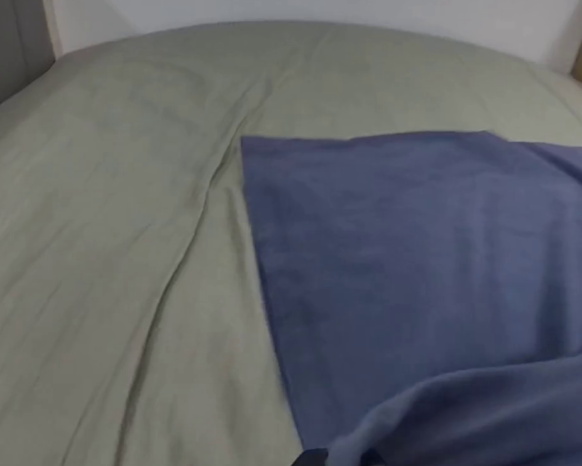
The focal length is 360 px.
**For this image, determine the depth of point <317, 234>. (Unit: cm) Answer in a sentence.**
Point <317, 234> is at a depth of 22.7 cm.

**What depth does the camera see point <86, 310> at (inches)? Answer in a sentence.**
Point <86, 310> appears at a camera distance of 7.3 in.

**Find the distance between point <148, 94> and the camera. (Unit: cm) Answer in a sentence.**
Seen from the camera, point <148, 94> lies at a depth of 43.8 cm.

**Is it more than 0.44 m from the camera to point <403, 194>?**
no

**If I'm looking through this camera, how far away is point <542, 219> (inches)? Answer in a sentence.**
The camera is separated from point <542, 219> by 9.8 in.

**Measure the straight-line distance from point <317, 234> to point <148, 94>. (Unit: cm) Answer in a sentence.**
The straight-line distance between point <317, 234> and point <148, 94> is 35.0 cm.

